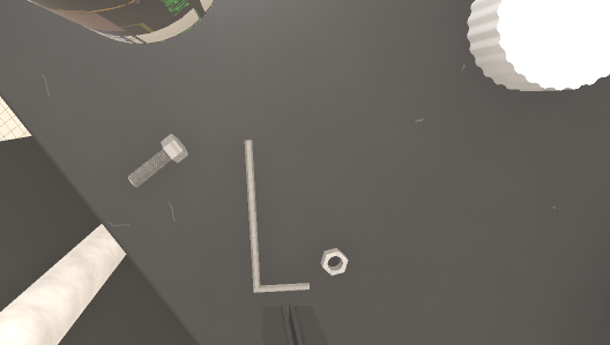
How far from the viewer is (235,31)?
0.606 feet

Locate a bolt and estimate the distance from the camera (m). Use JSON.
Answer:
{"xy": [160, 159], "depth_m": 0.181}

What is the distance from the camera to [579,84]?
7.17 inches

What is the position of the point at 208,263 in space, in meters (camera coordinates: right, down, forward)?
(-0.042, 0.039, 0.197)

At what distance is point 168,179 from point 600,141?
0.177m

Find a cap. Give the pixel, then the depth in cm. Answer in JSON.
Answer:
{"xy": [559, 14], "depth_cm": 17.7}

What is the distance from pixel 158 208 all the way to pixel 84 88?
0.057 m

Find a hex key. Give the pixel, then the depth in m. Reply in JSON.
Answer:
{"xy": [254, 231], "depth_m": 0.195}

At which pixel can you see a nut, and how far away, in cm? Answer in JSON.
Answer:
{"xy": [339, 267], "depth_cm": 20.2}

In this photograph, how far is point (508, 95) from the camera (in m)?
0.203

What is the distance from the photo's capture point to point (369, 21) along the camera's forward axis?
19.1 centimetres

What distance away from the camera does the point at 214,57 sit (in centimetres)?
18.5

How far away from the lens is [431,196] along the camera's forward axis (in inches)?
8.08

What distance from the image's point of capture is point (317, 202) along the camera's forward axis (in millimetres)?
199

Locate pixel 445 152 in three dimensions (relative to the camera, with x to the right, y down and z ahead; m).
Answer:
(0.056, -0.007, 0.203)

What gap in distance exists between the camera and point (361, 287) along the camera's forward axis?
0.207 m
